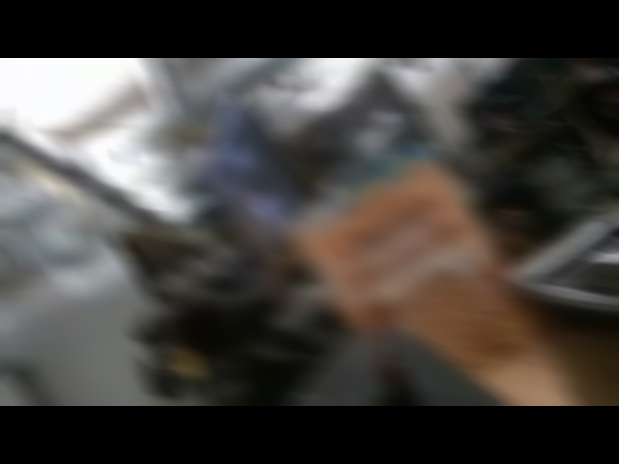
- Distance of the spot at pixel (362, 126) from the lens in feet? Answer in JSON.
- {"estimate_ft": 17.9}
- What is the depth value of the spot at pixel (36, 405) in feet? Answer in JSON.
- {"estimate_ft": 17.5}
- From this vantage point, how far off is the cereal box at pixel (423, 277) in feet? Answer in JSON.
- {"estimate_ft": 2.4}
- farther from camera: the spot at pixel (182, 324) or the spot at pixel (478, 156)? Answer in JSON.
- {"estimate": "spot at pixel (478, 156)"}
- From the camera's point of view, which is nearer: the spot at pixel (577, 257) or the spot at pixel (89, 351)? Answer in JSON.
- {"estimate": "spot at pixel (577, 257)"}
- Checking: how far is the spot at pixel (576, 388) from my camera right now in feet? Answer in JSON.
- {"estimate_ft": 1.3}
